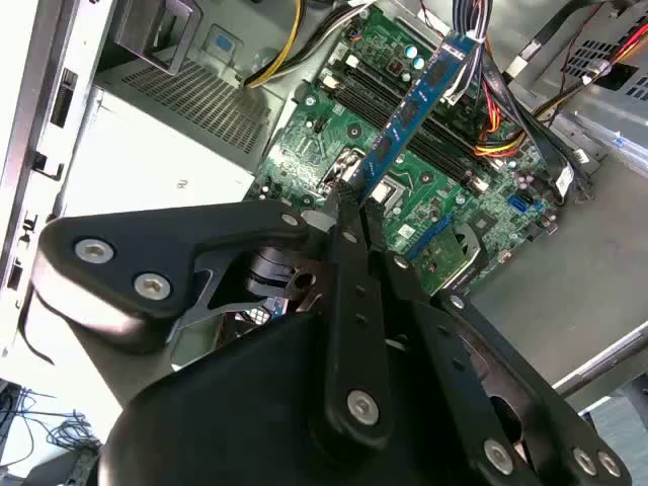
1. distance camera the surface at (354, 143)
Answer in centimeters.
33.2 cm.
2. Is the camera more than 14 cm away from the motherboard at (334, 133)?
Yes.
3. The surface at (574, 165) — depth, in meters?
0.267 m.
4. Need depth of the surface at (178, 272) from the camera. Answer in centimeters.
7.8 cm.
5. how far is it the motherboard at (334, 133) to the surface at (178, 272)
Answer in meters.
0.270 m.
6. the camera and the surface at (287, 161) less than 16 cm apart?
No.
